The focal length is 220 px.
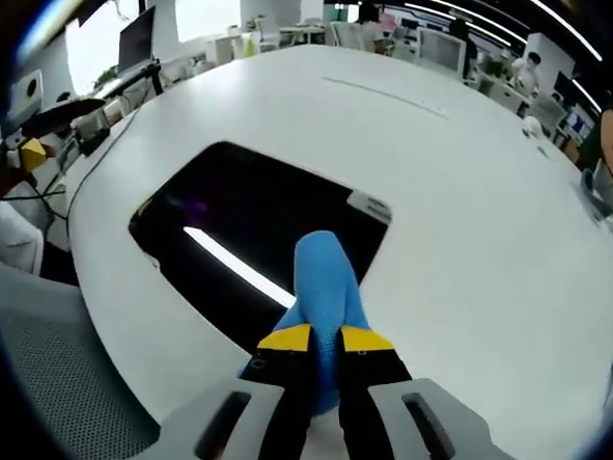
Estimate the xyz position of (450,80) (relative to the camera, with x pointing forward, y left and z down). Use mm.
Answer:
(575, -567, -600)

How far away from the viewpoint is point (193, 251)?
160 millimetres

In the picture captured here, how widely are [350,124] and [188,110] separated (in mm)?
317

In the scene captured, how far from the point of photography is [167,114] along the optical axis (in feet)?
1.14

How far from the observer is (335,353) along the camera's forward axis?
0.09m

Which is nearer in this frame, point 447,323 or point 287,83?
point 447,323

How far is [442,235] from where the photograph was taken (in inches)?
6.76

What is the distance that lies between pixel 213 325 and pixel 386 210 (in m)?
0.17

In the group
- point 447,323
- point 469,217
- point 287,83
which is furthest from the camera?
point 287,83

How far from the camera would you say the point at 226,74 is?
19.23 inches

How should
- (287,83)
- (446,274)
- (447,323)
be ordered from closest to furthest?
(447,323)
(446,274)
(287,83)

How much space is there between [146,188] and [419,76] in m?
0.79

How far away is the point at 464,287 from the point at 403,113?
303 mm

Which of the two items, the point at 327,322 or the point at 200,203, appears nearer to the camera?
the point at 327,322

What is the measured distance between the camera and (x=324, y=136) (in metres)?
0.26

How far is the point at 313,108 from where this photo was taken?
1.009ft

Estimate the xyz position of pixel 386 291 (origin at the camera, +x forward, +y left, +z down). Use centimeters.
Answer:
(14.6, -5.7, 4.4)

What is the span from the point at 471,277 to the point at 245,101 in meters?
0.42

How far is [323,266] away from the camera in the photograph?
0.423ft

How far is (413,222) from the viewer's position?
0.18 m

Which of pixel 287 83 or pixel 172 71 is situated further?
pixel 172 71

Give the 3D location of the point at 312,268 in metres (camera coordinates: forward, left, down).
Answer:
(0.129, -0.004, 0.023)

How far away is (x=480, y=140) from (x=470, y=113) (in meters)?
0.16
